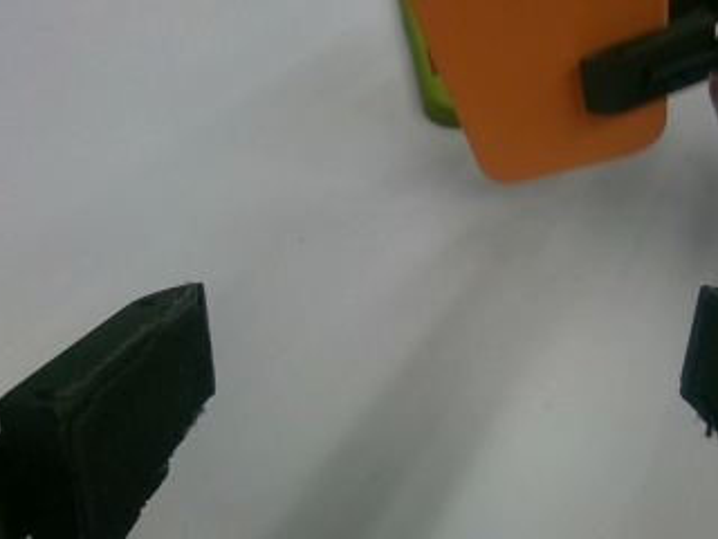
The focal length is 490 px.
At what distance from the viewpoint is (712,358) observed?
0.253ft

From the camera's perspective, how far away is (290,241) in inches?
8.77

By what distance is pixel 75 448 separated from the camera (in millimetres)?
59

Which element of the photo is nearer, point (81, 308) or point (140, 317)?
point (140, 317)

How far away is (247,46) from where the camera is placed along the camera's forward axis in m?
0.290

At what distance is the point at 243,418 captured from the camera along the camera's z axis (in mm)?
182

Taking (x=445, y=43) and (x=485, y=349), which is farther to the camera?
(x=485, y=349)

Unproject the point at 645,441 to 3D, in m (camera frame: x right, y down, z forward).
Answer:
(0.115, 0.069, 0.185)

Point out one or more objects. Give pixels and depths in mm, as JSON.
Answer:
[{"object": "orange phone case", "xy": [539, 77], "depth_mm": 164}]

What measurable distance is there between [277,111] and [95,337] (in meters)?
0.215

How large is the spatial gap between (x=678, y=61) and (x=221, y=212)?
7.43 inches

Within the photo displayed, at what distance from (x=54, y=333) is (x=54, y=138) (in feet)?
0.341

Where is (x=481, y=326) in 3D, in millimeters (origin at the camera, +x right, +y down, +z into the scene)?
(53, 25, 207)

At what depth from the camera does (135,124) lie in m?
0.253

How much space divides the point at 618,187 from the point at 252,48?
223 millimetres

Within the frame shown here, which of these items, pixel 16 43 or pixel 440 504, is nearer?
pixel 440 504

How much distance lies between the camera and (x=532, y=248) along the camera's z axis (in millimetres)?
230

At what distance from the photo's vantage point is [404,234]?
22.9 centimetres
